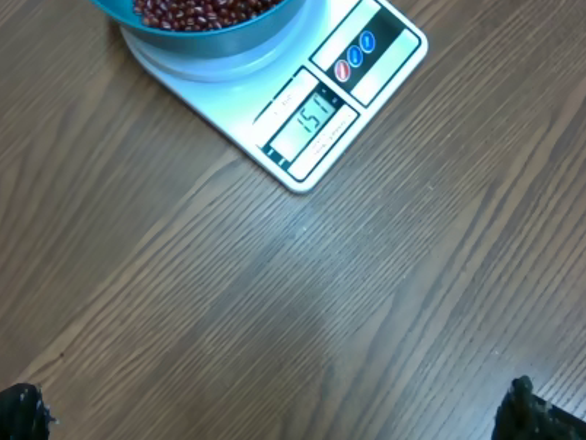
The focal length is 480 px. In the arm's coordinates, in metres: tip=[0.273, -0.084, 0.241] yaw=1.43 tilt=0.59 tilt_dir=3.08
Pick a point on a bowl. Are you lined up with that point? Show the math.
Bowl: pixel (191, 18)
Going straight down, the gripper lands at: (295, 336)
Error right in the picture ≈ -0.070 m
Error up in the picture ≈ 0.213 m
Picture right, in the arm's axes = (cos(yaw), sin(yaw)) = (cos(1.43), sin(1.43)) = (0.140, 0.990)
Picture up, in the arm's axes = (-sin(yaw), cos(yaw)) = (-0.990, 0.140)
Move = error right × picture right + error up × picture up = -0.070 × (0.140, 0.990) + 0.213 × (-0.990, 0.140) = (-0.221, -0.039) m
Target = tip + move = (0.273, -0.084) + (-0.221, -0.039) = (0.052, -0.123) m
Length of the move = √((-0.221)² + (-0.039)²) = 0.224 m
Lined up (within 0.02 m)? 0.224 ≥ 0.02, so no
